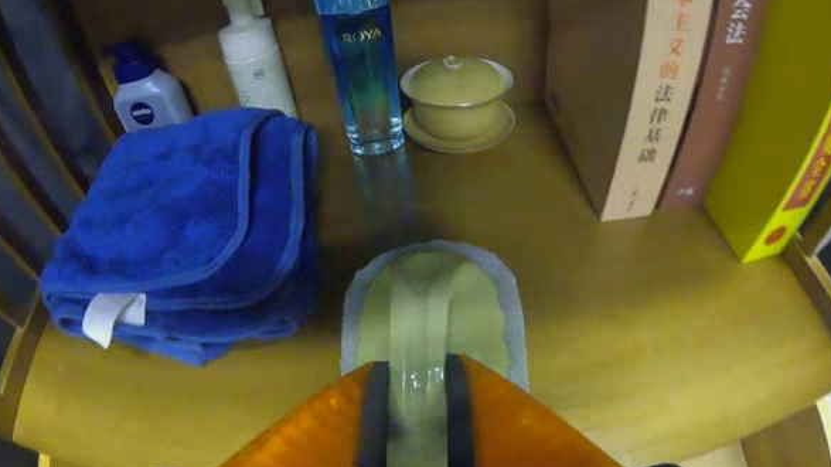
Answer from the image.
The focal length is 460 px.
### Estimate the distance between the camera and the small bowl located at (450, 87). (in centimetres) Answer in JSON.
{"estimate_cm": 33.3}

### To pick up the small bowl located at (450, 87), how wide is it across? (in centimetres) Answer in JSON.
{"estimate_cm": 7.4}

